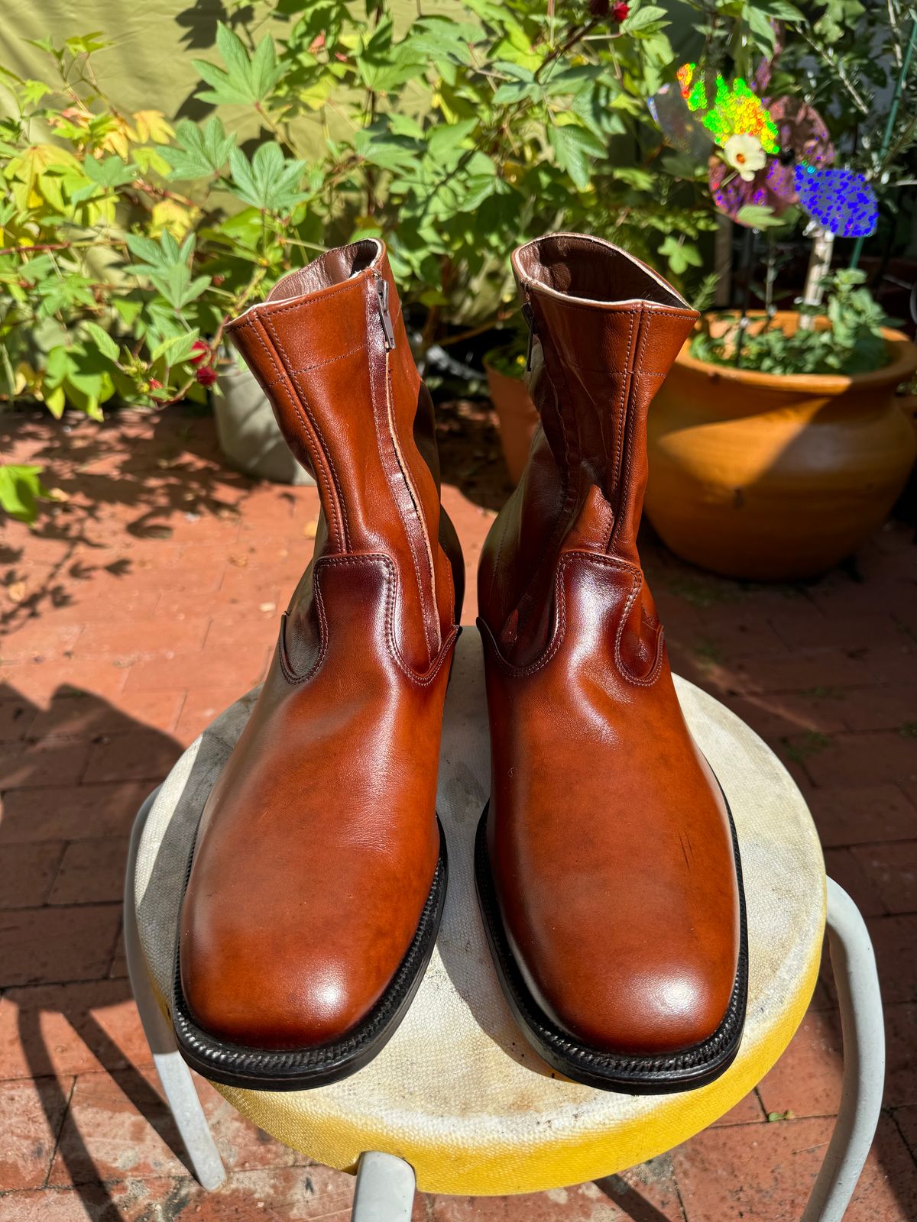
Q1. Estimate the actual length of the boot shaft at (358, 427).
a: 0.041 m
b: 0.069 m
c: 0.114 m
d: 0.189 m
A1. d

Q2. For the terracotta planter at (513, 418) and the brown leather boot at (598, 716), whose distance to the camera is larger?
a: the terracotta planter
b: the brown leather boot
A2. a

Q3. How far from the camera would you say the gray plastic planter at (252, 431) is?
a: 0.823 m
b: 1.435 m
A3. b

